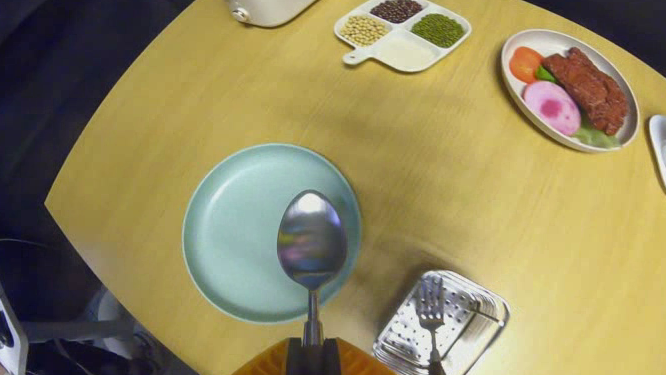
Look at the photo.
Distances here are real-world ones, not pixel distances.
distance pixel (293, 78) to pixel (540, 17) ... 0.422 m
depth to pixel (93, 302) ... 1.079 m
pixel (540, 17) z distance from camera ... 0.381 m
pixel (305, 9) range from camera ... 0.480 m
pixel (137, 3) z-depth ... 0.721 m
